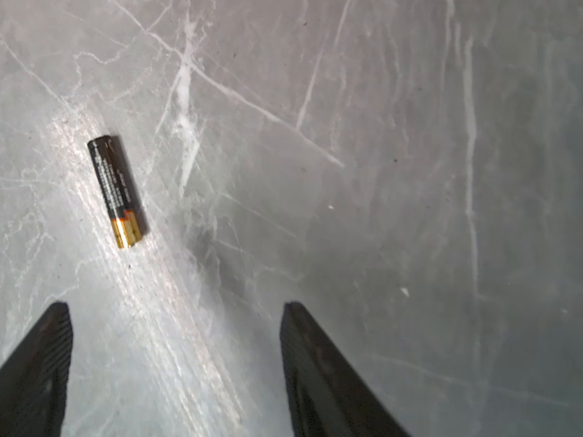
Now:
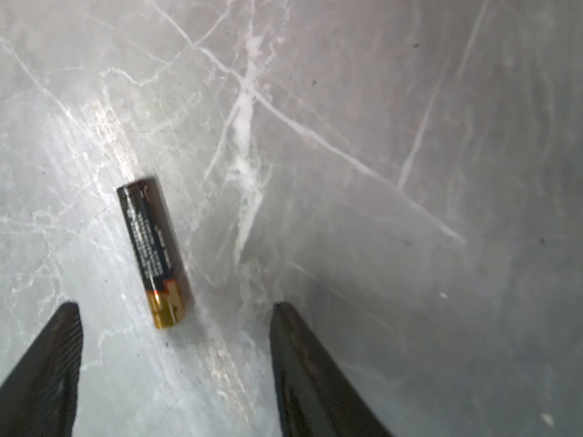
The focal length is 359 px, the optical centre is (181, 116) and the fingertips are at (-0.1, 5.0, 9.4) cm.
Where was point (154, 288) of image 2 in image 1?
[117, 216]
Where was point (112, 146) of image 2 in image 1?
[84, 112]
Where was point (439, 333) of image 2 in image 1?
[329, 235]
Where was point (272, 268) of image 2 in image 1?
[208, 198]
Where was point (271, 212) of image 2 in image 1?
[206, 155]
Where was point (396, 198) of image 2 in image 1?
[295, 137]
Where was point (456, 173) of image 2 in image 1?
[336, 116]
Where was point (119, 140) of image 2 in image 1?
[89, 107]
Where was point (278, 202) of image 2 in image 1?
[211, 147]
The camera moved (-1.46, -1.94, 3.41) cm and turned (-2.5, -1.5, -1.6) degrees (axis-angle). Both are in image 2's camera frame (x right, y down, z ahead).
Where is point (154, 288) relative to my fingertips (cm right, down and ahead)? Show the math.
Same point in image 1: (117, 216)
Lens distortion: small
Corrected for the turn = (117, 216) rotated by (2.5, 1.5, 1.6) degrees = (125, 197)
Disparity in y = 197 - 288 = -91 px
Pixels from centre = 197 - 116 = 81 px
Depth = (focal length × move down - pixels from centre × move ahead) / disparity = (359 × (-1.94) - 81 × 3.41) / (-91) = (-696.46 - 276.21) / (-91) = -972.67 / (-91) = 10.7 cm
Right of the camera ≈ -0.8 cm
Down from the camera ≈ 4.8 cm
From the fingertips = (right, down, depth) - fingertips = (-0.8, 4.8, 10.7) - (-0.1, 5.0, 9.4) = (-0.7, -0.2, 1.3) cm
Is that point where the fingertips would close? maybe
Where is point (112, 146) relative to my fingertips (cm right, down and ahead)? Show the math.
Same point in image 1: (84, 112)
Lens distortion: small
Corrected for the turn = (84, 112) rotated by (2.5, 1.5, 1.6) degrees = (94, 94)
Disparity in y = 94 - 146 = -52 px
Pixels from centre = 94 - 116 = -22 px
Depth = (focal length × move down - pixels from centre × move ahead) / disparity = (359 × (-1.94) - (-22) × 3.41) / (-52) = (-696.46 - (-75.02)) / (-52) = -621.44 / (-52) = 12.0 cm
Right of the camera = (x - centre x) × depth / focal length = (112 - 181) × 12.0 / 359 = -2.3 cm
Down from the camera = (y - centre y) × depth / focal length = (146 - 116) × 12.0 / 359 = 1.0 cm
From the fingertips = (right, down, depth) - fingertips = (-2.3, 1.0, 12.0) - (-0.1, 5.0, 9.4) = (-2.2, -4.0, 2.6) cm
Is that point where the fingertips would close? no
